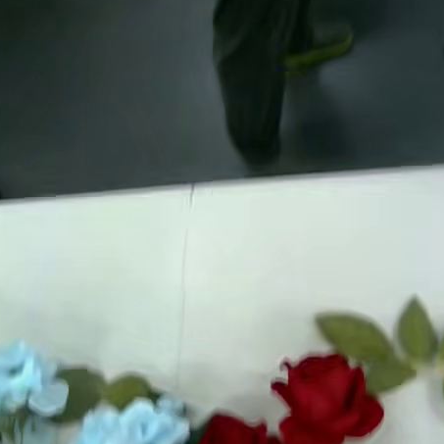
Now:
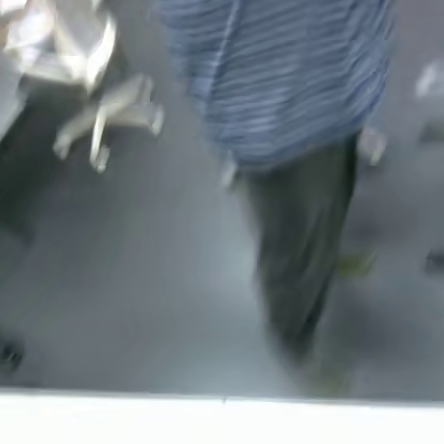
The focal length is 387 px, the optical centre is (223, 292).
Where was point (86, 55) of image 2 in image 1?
out of view
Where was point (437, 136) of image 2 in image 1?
out of view
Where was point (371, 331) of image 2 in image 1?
[373, 138]
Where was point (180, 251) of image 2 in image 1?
[154, 59]
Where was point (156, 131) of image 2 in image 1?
out of view
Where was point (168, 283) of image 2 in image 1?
[143, 100]
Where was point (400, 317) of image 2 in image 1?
[406, 119]
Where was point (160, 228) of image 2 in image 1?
[127, 32]
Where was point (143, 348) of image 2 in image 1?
[125, 176]
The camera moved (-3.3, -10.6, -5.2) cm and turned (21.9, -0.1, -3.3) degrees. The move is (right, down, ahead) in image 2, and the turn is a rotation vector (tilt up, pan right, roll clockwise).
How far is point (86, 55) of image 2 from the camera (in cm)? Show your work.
Match in image 1: out of view, so can't triangulate
Depth ~ 166.6 cm
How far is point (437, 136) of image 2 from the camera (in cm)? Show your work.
Match in image 1: out of view, so can't triangulate
Depth ~ 161.4 cm
